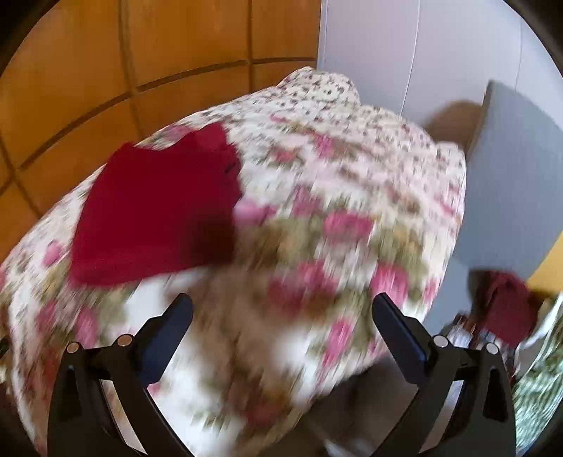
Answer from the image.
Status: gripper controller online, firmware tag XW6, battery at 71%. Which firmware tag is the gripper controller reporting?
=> Firmware tag XW6
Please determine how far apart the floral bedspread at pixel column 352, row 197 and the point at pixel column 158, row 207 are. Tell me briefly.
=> Close to 9.5 inches.
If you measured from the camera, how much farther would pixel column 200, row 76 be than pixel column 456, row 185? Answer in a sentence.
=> I'd say 4.7 inches.
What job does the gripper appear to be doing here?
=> It seems to be handling or tidying dark red fabric on or around a bed.
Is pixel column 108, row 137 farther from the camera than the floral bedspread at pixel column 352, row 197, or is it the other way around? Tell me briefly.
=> Looks like pixel column 108, row 137.
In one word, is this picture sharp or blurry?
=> Blurry
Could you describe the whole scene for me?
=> A bed with a wooden headboard is covered in a floral-patterned spread, and a dark red cloth item lies on it near the headboard. Two black gripper fingers reach in from the bottom of the view. The floor and a few blurry items, including another dark red one, are visible on the right.
